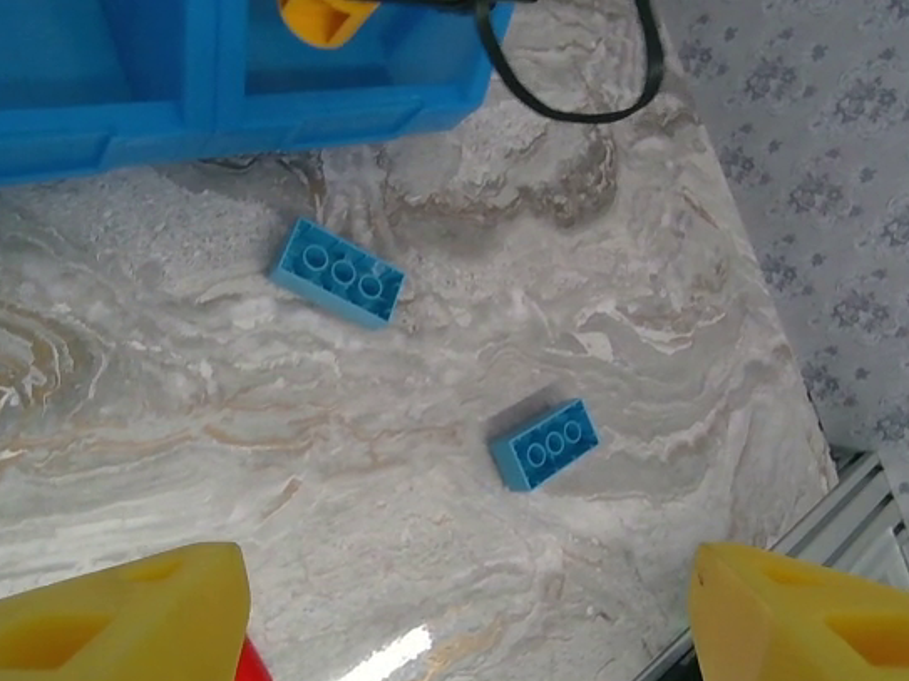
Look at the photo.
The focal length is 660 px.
Should the camera pan right to bring the blue bin at (91, 51) to the centre of the shot? -> No.
To get the blue bin at (91, 51) more centred, should the arm rotate the camera a bit left? -> Yes.
